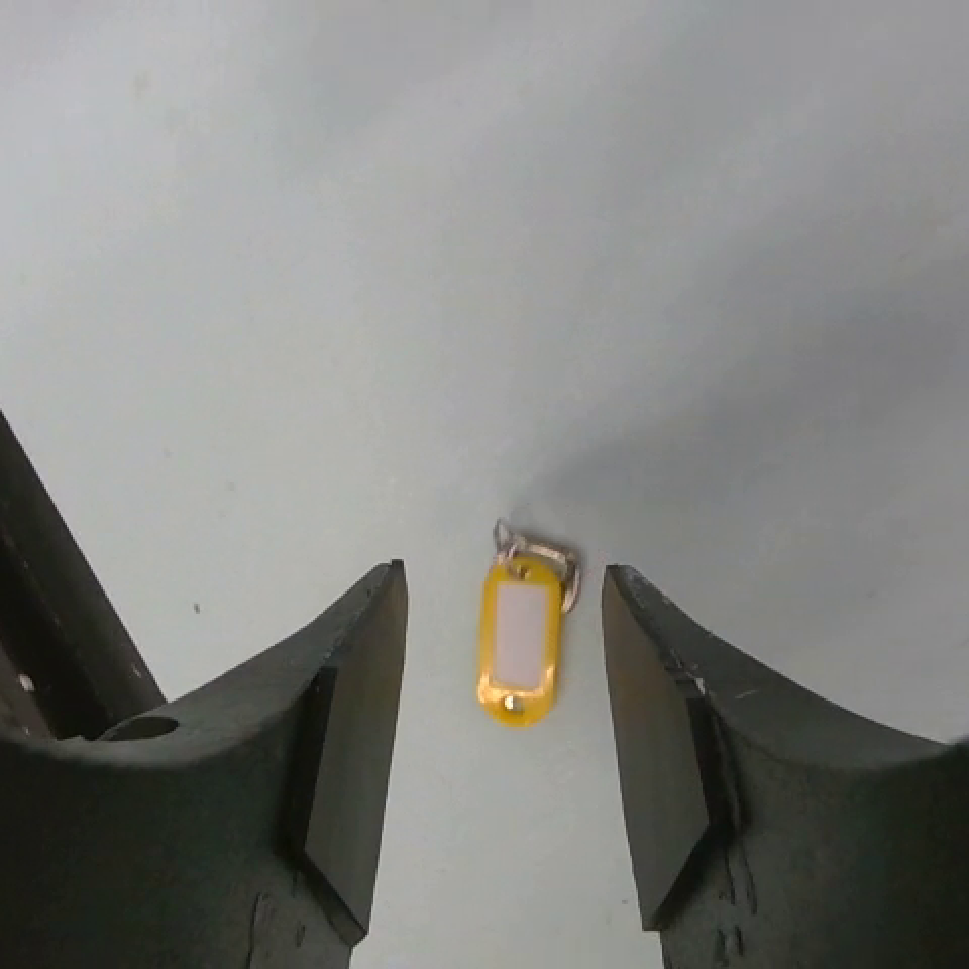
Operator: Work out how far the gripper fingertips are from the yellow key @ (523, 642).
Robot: About 7.6 centimetres.
